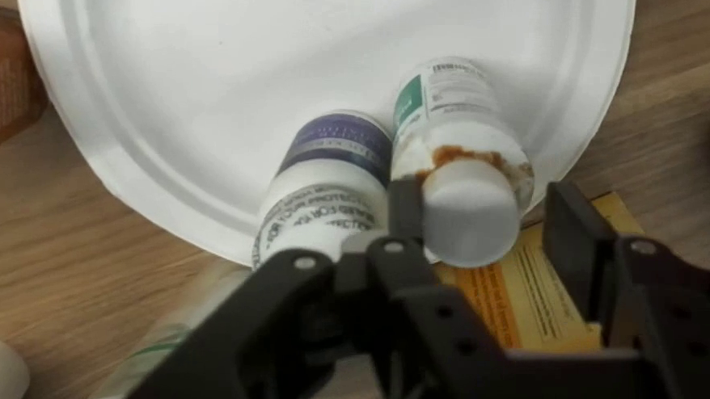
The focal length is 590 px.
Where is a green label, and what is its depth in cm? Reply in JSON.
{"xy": [411, 97], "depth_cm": 20.6}
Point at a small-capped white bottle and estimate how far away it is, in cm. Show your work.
Pixel: (461, 153)
Opposite edges: (421, 181), (515, 134)
Apparent span = sqrt((515 - 421)^2 + (181 - 134)^2) = 105 px
True span ≈ 3.0 cm
Distance = focal length * true span / apparent span = 590 * 3.0 / 105 = 16.9 cm
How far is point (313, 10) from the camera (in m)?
0.229
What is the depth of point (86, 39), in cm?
22.2
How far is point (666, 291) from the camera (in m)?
0.103
